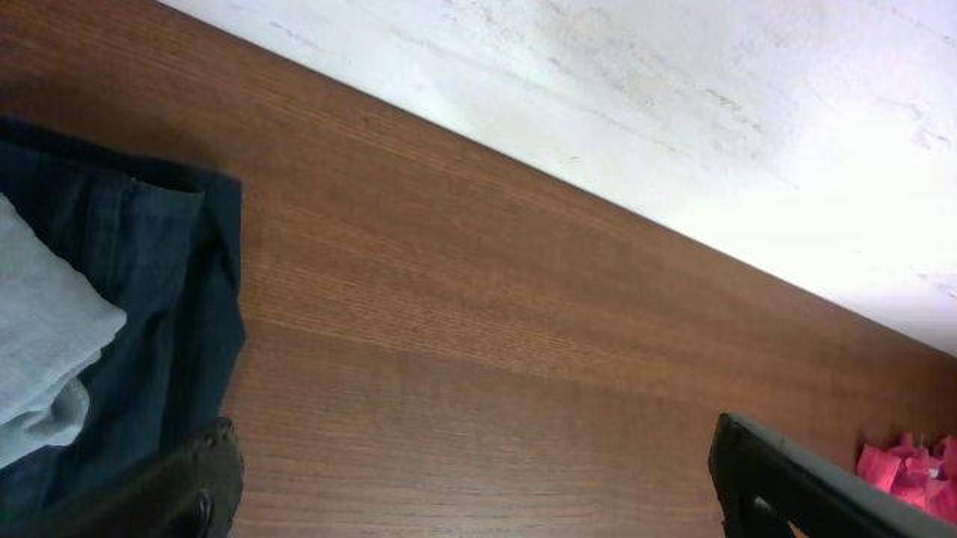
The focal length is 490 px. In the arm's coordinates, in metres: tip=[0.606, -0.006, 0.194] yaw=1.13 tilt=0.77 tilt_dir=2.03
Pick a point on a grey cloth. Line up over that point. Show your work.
Grey cloth: pixel (62, 322)
Where the gripper would land: (289, 366)
Gap right in the picture: about -0.087 m
Gap up in the picture: about 0.022 m
Picture right, in the arm's axes = (cos(yaw), sin(yaw)) = (cos(1.13), sin(1.13)) = (0.427, 0.904)
Picture up, in the arm's axes = (-sin(yaw), cos(yaw)) = (-0.904, 0.427)
Move = gap right * picture right + gap up * picture up = -0.087 * (0.427, 0.904) + 0.022 * (-0.904, 0.427) = (-0.057, -0.069) m
New position = tip + move = (0.606, -0.006) + (-0.057, -0.069) = (0.549, -0.075) m
Distance to move = sqrt((-0.057)^2 + (-0.069)^2) = 0.089 m
Lined up already (within 0.02 m)? 0.089 >= 0.02, so no
